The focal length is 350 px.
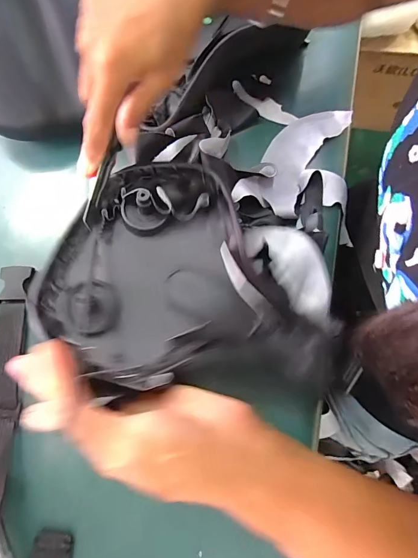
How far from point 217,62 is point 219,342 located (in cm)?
28.6

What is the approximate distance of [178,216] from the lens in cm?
26.7

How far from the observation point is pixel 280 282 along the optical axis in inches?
11.49

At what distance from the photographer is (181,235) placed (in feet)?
0.923

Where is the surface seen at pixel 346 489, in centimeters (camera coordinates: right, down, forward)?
(7.5, 11.5, 22.0)

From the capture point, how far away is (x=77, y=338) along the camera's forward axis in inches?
9.86

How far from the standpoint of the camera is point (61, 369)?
195 mm

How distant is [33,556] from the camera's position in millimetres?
266

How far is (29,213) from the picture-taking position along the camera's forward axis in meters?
0.339

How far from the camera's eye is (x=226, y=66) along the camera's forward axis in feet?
1.168

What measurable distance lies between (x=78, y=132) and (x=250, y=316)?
26.0 centimetres

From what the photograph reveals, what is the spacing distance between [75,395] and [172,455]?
0.061 metres

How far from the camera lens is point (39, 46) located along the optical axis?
297 millimetres

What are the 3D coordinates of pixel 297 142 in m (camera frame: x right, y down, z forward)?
(0.089, -0.147, 0.365)

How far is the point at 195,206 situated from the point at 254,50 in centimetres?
20.9

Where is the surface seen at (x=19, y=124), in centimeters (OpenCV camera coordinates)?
(-19.2, -15.8, 32.1)

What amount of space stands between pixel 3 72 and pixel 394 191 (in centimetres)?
34.4
